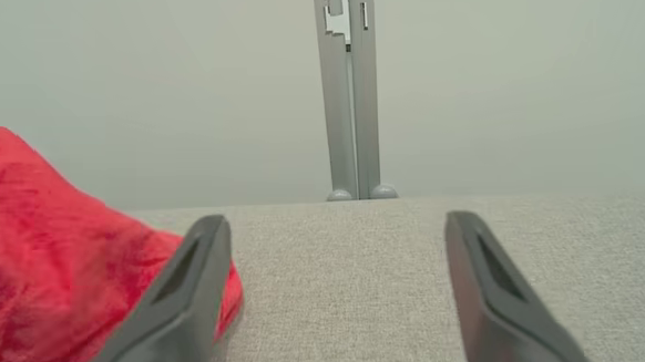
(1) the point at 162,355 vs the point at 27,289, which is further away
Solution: point at 27,289
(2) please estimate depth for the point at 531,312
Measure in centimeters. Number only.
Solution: 8.3
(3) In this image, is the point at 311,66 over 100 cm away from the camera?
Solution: nope
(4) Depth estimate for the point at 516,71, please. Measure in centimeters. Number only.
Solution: 72.1
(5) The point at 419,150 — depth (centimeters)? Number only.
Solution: 77.8
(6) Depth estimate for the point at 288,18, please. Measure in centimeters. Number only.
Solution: 70.7
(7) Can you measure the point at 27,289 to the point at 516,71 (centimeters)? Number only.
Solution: 65.1
